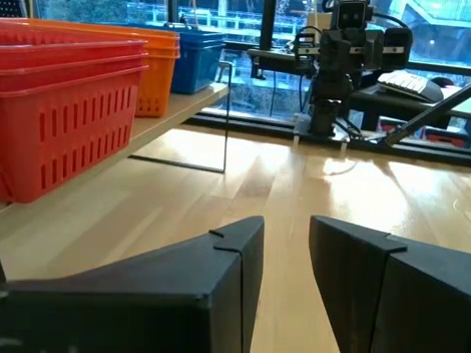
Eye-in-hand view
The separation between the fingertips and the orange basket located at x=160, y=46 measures 227 mm.
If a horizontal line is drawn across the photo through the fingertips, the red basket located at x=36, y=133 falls above it.
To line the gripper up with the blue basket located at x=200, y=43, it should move 79 mm left and 72 mm up.
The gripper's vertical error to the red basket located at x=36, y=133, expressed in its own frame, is 21 mm up.
